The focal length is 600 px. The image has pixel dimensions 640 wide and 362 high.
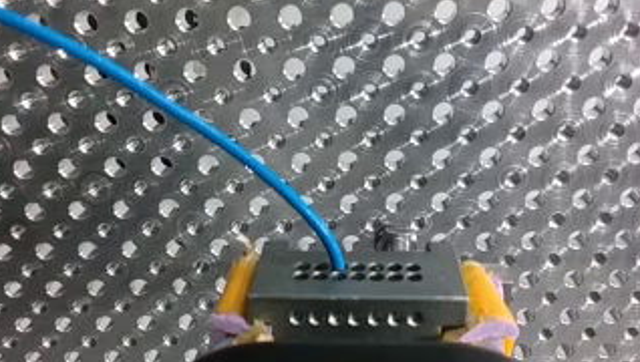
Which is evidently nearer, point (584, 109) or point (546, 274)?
point (584, 109)

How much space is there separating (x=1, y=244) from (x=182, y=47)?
0.129 meters

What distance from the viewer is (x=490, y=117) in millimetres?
247

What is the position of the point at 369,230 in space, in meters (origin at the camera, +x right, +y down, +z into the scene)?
(0.022, 0.022, 0.270)

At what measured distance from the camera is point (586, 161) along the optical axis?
251 mm

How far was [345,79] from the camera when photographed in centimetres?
24.5

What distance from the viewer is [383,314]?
0.396 ft

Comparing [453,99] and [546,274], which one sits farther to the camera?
[546,274]

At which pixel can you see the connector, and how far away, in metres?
(355, 282), 0.124 metres

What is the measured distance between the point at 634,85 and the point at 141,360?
0.846ft

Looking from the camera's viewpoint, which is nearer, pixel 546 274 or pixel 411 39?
pixel 411 39

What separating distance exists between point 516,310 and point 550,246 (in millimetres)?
36

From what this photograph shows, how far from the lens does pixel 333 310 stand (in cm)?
12.3

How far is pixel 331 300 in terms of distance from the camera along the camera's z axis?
0.401 feet

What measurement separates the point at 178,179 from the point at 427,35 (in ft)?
0.401

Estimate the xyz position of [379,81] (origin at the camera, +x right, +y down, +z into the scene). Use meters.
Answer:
(0.024, -0.040, 0.244)

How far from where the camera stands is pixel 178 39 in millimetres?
244

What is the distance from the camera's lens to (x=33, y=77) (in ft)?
0.834
